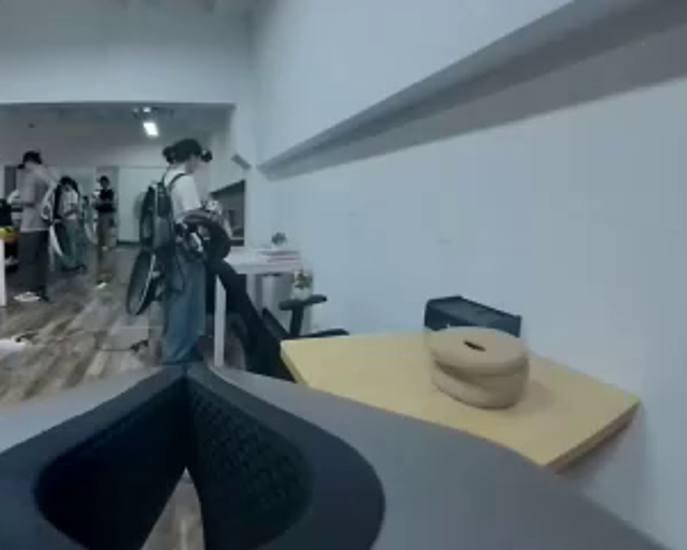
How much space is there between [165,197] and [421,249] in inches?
54.32

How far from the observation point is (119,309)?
2725 mm

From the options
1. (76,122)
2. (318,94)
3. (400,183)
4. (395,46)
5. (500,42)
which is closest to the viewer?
(500,42)

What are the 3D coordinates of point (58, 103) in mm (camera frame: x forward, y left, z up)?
(2004, 2331, 1412)

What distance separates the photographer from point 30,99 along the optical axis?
6.005 ft

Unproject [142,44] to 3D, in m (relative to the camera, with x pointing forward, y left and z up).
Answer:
(2.223, 1.619, 2.003)

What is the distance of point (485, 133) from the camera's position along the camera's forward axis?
103.5 centimetres

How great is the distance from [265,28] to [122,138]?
267.1 cm

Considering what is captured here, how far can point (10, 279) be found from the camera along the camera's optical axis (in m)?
2.702

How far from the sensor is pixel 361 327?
1.736 m

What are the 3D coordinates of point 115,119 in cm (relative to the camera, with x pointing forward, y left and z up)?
(350.9, 286.1, 198.3)

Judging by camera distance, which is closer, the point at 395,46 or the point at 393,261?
the point at 395,46

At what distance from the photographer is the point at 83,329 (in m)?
2.160

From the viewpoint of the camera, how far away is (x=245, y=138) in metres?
2.791

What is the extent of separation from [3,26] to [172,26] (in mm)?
1672

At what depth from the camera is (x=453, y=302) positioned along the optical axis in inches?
44.91

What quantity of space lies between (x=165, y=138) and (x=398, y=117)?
3821 mm

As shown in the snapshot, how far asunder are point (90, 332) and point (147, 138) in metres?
2.874

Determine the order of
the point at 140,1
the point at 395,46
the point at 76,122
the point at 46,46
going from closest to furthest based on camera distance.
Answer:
1. the point at 395,46
2. the point at 46,46
3. the point at 140,1
4. the point at 76,122

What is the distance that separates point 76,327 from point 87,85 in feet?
6.837

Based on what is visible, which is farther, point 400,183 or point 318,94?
point 318,94

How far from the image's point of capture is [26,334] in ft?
6.001

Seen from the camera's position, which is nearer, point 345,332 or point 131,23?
point 345,332
